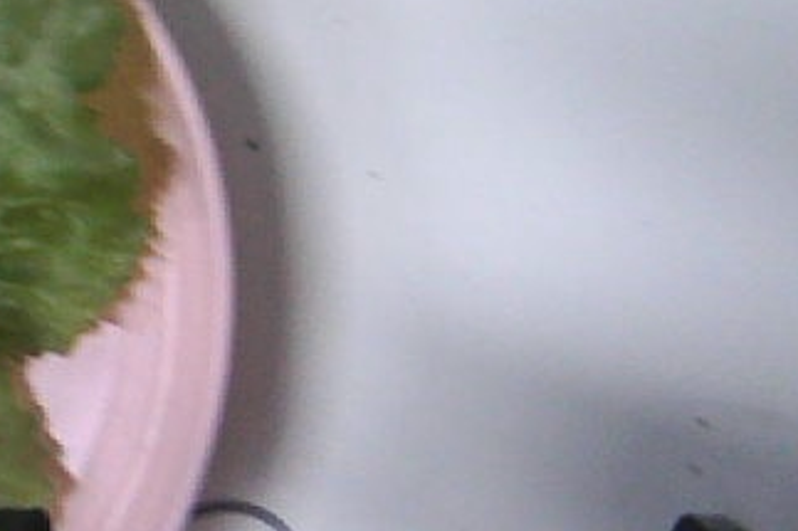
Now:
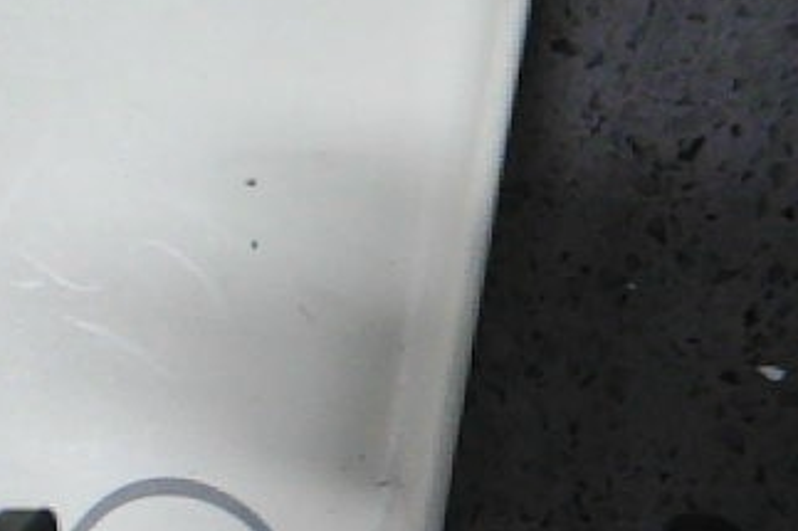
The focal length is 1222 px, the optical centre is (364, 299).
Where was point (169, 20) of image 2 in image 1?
[661, 292]
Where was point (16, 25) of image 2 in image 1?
[543, 272]
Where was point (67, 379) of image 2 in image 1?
out of view
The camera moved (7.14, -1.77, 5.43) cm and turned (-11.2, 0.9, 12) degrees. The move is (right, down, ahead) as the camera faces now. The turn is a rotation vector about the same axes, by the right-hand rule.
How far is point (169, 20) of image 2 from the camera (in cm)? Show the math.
In image 1: (661, 292)
Lens distortion: small
With the camera's turn undone = (661, 292) rotated by (11.2, -0.9, -12) degrees = (615, -10)
Disparity in x = 615 - 169 = 446 px
Pixels from centre = 615 - 364 = 251 px
Depth = (focal length * move right - pixels from centre * move ahead) / disparity = (1222 * 7.14 - 251 * 5.43) / 446 = (8725.08 - 1362.93) / 446 = 7362.15 / 446 = 16.5 cm
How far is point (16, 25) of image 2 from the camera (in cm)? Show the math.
In image 1: (543, 272)
Lens distortion: small
With the camera's turn undone = (543, 272) rotated by (11.2, -0.9, -12) degrees = (493, -5)
Disparity in x = 493 - 16 = 477 px
Pixels from centre = 493 - 364 = 129 px
Depth = (focal length * move right - pixels from centre * move ahead) / disparity = (1222 * 7.14 - 129 * 5.43) / 477 = (8725.08 - 700.47) / 477 = 8024.61 / 477 = 16.8 cm
